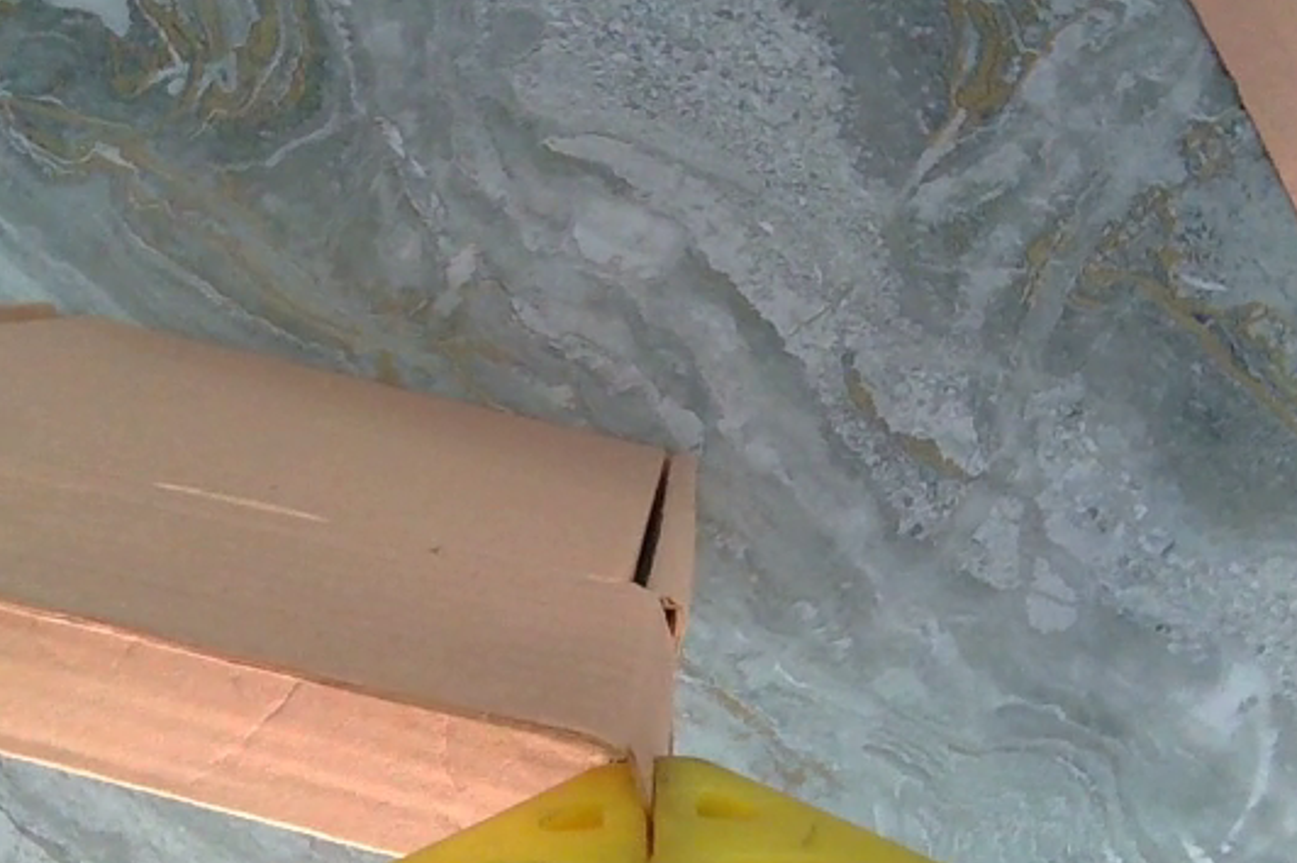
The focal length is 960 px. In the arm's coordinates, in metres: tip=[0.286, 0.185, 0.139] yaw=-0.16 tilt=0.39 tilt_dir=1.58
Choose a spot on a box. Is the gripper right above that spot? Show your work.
Box: at (340, 608)
Going straight down, the gripper lands at: (683, 573)
Offset right in the image ≈ -0.034 m
Offset up in the image ≈ 0.019 m (measured in the arm's xy plane; from this camera angle, the point appears below the landing spot)
Image right, in the arm's axes = (cos(yaw), sin(yaw)) = (cos(-0.16), sin(-0.16)) = (0.987, -0.159)
Image up, in the arm's axes = (-sin(yaw), cos(yaw)) = (0.159, 0.987)
Move = offset right × image right + offset up × image up = -0.034 × (0.987, -0.159) + 0.019 × (0.159, 0.987) = (-0.031, 0.024) m
New position = tip + move = (0.286, 0.185) + (-0.031, 0.024) = (0.255, 0.209) m
Distance to move = √((-0.031)² + 0.024²) = 0.039 m
Lined up (within 0.02 m)? 0.039 ≥ 0.02, so no
